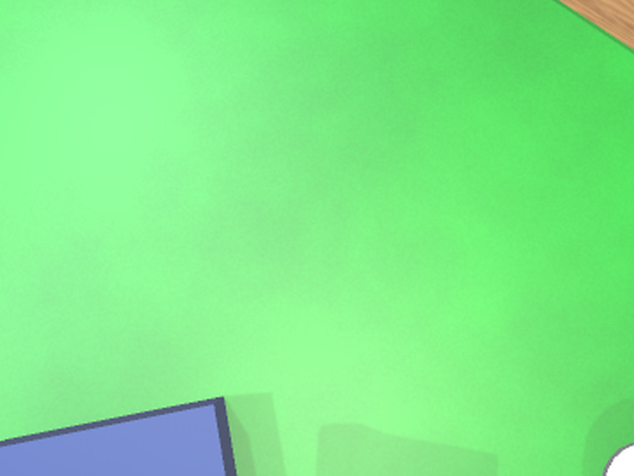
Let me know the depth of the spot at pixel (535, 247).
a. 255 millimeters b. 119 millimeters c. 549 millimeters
a
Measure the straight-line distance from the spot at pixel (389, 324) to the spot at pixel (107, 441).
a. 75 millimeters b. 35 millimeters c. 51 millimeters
a
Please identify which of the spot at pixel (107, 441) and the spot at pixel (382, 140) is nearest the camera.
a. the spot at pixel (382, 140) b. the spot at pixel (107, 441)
b
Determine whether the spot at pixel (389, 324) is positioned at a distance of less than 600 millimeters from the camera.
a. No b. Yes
b
